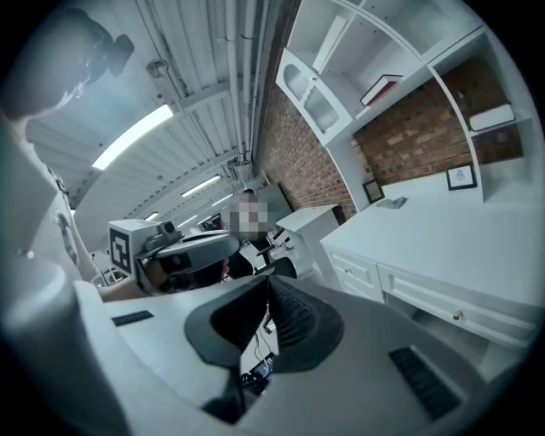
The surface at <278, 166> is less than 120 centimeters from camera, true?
no
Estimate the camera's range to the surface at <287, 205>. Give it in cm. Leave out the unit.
283
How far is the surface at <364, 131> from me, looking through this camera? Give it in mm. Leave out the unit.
607
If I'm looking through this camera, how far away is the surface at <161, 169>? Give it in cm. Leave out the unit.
216
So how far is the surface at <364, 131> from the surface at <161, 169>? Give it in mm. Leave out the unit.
3315
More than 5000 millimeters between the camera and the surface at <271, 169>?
no
